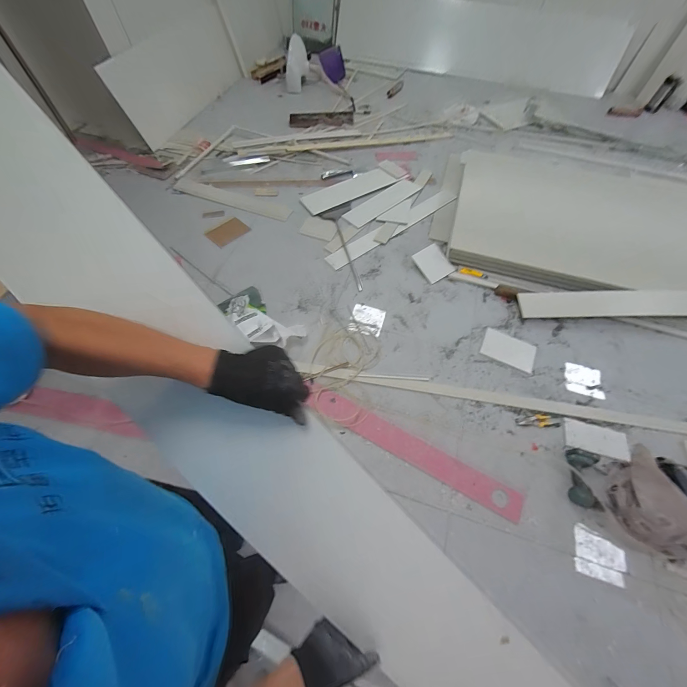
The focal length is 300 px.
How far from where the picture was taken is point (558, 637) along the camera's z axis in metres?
0.963

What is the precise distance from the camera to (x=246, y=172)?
205.2 cm

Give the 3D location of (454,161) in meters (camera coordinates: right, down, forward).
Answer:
(0.755, -1.242, 2.043)

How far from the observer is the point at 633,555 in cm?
107.6

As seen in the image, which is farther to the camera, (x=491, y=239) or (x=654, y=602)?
(x=491, y=239)

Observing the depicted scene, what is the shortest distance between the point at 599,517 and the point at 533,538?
0.246 meters

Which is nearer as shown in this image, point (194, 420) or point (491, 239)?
point (194, 420)

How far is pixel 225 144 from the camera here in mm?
2040

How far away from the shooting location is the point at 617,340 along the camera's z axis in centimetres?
145.1

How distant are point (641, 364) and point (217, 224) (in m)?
2.338

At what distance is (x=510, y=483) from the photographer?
3.994 feet

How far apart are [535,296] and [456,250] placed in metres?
0.481

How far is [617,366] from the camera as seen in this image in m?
1.407

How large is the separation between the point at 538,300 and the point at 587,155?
114.1cm

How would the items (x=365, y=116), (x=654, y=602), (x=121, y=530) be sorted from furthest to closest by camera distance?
(x=365, y=116), (x=654, y=602), (x=121, y=530)

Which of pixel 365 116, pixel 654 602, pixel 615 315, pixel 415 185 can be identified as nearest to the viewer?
pixel 654 602

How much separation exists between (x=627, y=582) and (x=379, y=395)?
1.081 m

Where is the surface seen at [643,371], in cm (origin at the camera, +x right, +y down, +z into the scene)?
(138.4, 12.7, 138.2)

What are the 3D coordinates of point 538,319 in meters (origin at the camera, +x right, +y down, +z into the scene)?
(1.001, -0.125, 1.539)

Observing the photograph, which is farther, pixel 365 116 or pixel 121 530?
pixel 365 116

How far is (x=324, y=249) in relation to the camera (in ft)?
5.965

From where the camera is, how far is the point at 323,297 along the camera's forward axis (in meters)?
1.681

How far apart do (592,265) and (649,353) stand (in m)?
0.483
